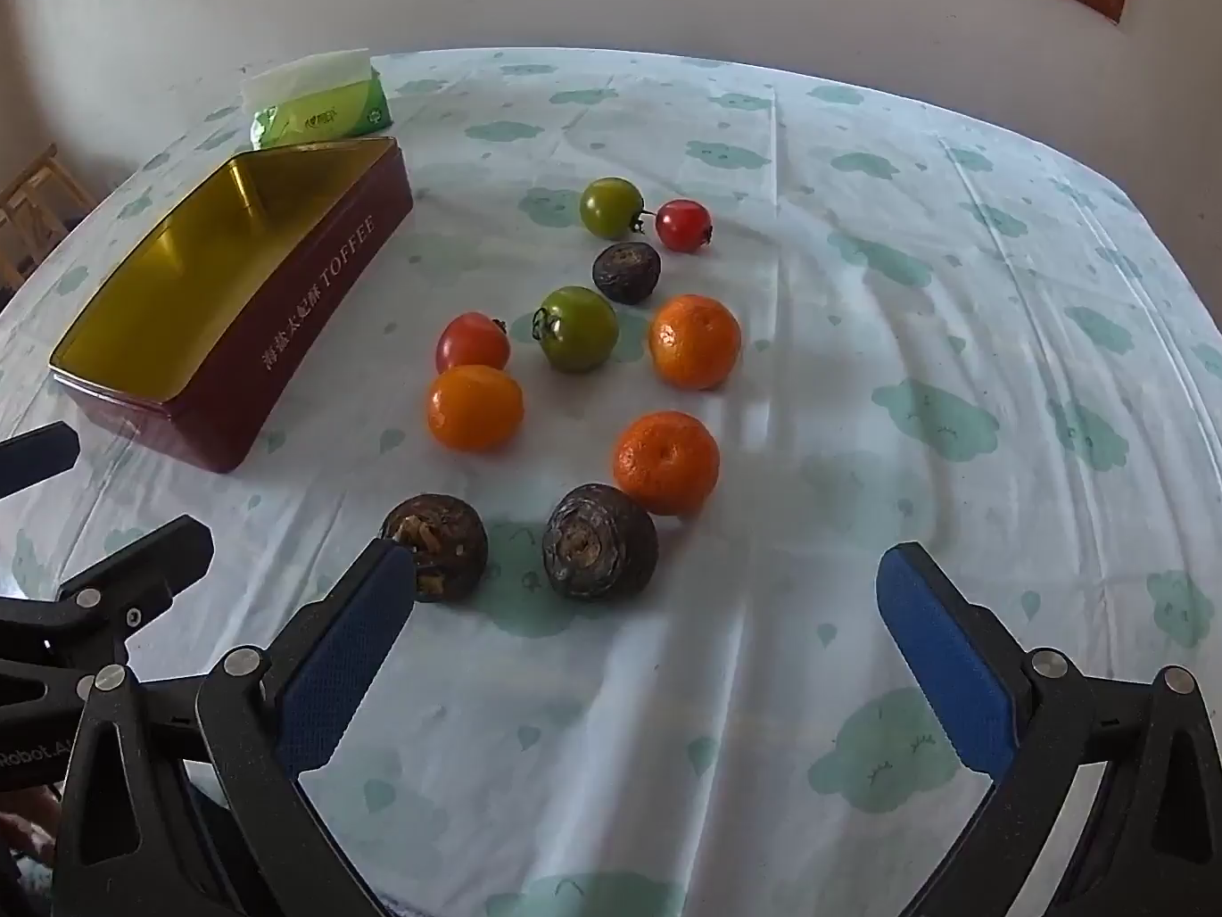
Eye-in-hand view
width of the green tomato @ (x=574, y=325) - 3.5 cm
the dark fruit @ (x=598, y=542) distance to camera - 17.2 cm
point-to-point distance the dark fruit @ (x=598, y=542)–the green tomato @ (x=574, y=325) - 9.7 cm
